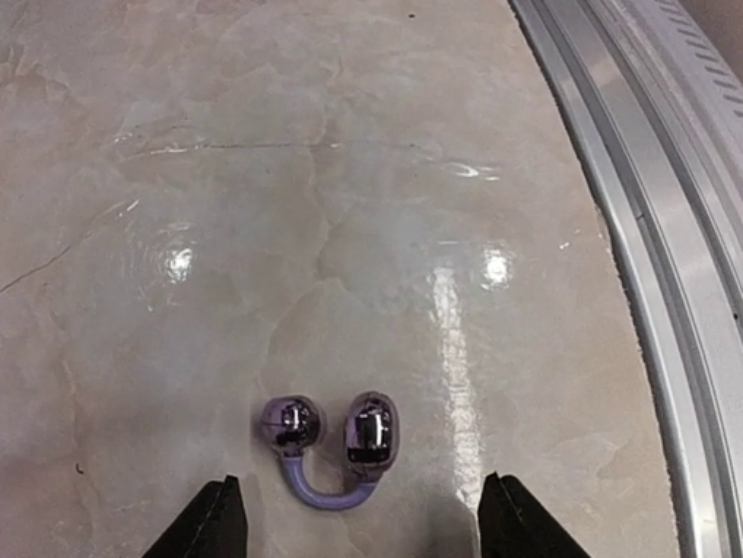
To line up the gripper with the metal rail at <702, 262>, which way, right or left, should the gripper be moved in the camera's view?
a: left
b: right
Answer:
b
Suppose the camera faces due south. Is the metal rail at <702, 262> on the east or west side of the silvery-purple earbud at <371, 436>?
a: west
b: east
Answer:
a
